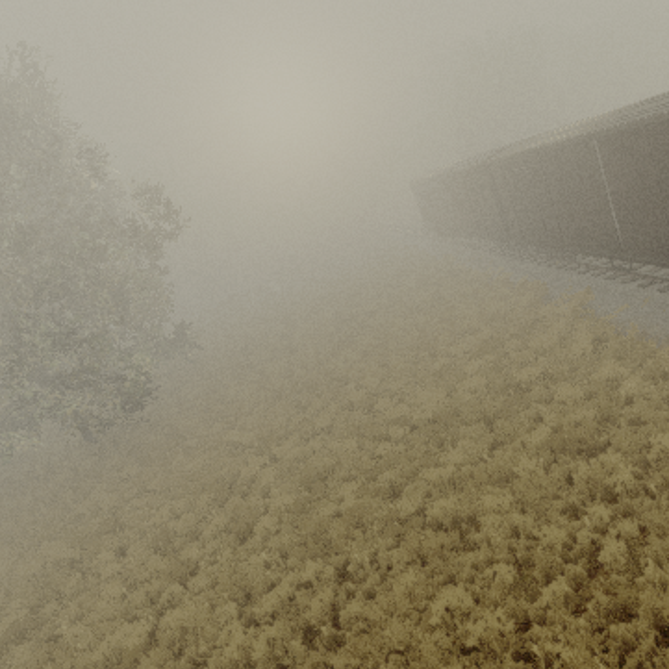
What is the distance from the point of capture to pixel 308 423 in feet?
58.4

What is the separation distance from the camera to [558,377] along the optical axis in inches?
548

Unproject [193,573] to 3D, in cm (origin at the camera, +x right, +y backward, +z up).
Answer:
(-298, -1328, -524)

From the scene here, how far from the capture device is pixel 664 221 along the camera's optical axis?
532 inches

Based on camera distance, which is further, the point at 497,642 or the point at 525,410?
the point at 525,410

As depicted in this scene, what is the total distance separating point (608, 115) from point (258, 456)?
1372cm

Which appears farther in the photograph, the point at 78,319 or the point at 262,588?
the point at 78,319

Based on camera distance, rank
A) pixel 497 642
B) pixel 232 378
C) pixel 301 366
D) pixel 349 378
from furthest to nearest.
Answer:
pixel 232 378 → pixel 301 366 → pixel 349 378 → pixel 497 642

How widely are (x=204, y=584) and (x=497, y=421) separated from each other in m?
7.07

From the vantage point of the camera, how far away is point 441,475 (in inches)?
459

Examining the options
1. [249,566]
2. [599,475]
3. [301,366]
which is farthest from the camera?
[301,366]

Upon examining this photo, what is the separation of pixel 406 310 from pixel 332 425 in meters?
11.1

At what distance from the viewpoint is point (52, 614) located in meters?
14.0

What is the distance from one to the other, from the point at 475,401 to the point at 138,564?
846 cm

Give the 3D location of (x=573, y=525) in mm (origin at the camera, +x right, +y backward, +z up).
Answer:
(3772, -8763, -3026)

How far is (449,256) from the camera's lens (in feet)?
114

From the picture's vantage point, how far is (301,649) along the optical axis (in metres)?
8.80

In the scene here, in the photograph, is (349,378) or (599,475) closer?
(599,475)

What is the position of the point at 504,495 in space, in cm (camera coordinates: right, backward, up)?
(319, -1055, -302)

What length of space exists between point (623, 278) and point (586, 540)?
40.7ft

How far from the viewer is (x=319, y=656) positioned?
8.33 meters

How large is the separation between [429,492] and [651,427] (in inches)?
178

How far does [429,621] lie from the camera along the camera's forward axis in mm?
7906
